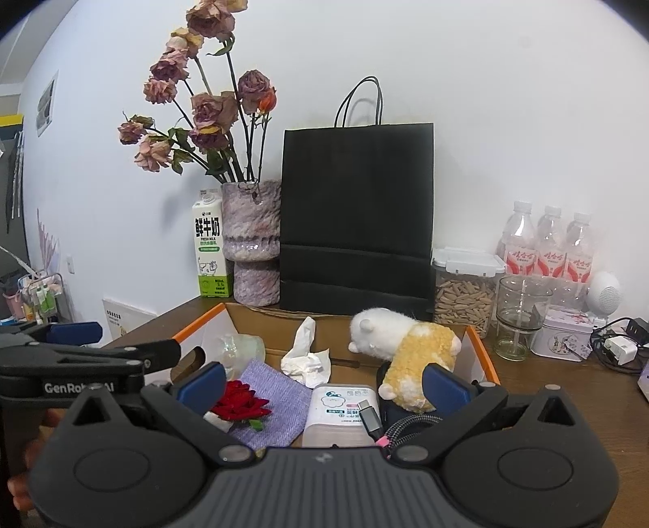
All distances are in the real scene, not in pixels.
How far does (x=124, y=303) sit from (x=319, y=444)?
3.628ft

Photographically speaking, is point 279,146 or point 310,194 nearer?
point 310,194

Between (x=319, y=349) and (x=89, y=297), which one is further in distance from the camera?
(x=89, y=297)

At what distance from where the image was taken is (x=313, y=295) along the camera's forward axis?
1.706 feet

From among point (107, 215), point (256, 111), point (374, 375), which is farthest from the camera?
point (107, 215)

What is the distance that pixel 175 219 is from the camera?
0.76 m

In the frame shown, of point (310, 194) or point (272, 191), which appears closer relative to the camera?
point (310, 194)

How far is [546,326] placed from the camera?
37.0cm

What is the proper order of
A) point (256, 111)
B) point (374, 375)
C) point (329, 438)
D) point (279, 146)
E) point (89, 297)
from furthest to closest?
point (89, 297)
point (279, 146)
point (256, 111)
point (374, 375)
point (329, 438)

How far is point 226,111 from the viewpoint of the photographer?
1.299 ft

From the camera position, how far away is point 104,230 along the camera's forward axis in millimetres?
918

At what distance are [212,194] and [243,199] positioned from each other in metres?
0.13

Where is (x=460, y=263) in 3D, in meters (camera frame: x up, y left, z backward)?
(0.044, -0.197, -0.412)

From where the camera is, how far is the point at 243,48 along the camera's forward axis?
1.696 ft

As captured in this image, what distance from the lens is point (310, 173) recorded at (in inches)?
18.33

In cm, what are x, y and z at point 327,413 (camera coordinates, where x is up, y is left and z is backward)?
(-10.2, -0.1, -24.2)

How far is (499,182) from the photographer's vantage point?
44.8 centimetres

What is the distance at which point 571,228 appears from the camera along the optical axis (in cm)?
40.1

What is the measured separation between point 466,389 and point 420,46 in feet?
1.97

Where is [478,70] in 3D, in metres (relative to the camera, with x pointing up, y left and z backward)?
(0.404, -0.278, -0.385)

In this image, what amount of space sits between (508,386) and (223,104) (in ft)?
1.90

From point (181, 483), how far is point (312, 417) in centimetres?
21.0

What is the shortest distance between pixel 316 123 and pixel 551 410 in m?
0.60
